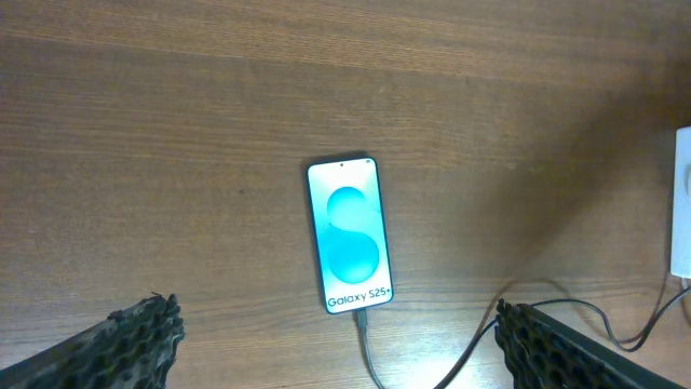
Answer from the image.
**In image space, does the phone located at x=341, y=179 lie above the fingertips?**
Yes.

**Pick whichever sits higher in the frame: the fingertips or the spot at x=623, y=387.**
The fingertips are higher in the frame.

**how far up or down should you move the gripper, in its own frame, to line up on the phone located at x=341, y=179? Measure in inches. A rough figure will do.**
You'd move 3 in down.

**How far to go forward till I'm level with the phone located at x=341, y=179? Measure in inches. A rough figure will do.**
10 in in the pointing direction.

